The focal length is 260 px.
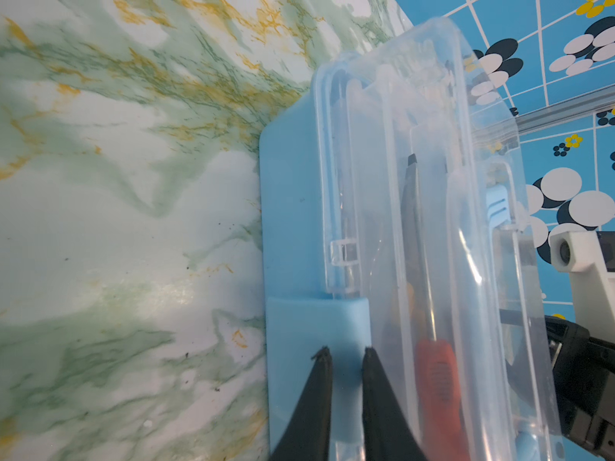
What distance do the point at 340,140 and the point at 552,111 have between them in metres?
0.754

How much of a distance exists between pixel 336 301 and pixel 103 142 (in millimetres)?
123

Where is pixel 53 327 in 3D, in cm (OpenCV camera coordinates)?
(-9.5, 3.4, 11.8)

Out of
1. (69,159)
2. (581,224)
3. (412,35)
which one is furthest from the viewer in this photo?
(581,224)

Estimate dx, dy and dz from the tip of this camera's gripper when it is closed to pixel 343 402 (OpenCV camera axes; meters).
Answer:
(0.001, 0.016, 0.005)

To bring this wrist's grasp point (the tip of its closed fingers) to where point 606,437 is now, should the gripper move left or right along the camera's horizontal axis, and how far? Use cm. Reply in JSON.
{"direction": "right", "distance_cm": 16.5}

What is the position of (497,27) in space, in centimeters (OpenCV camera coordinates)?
(32.5, -32.5, 37.7)

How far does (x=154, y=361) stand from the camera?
136mm

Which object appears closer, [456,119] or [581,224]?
[456,119]

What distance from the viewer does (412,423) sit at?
3.83 inches

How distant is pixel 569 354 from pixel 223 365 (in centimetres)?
23.5

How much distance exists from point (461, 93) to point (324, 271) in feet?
0.276

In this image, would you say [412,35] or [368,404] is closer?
[368,404]

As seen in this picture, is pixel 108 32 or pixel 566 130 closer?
pixel 108 32

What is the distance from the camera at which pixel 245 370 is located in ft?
0.529

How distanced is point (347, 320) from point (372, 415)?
0.038 meters

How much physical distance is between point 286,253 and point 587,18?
0.606 m

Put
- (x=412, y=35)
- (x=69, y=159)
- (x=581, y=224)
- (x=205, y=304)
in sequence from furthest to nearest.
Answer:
(x=581, y=224)
(x=205, y=304)
(x=69, y=159)
(x=412, y=35)

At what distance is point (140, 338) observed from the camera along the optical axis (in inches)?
5.25

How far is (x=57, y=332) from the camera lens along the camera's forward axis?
11.8 centimetres

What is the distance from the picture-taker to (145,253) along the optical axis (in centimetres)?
13.6

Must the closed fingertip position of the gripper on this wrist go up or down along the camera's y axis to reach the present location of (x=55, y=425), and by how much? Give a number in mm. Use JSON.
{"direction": "down", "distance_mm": 22}

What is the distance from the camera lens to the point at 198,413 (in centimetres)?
14.5

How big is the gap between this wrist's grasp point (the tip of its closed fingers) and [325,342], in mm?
16

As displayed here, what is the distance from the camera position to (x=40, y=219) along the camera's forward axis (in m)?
0.117

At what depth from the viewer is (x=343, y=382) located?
10.1 cm

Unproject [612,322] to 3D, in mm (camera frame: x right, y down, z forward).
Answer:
(225, 65, 162)
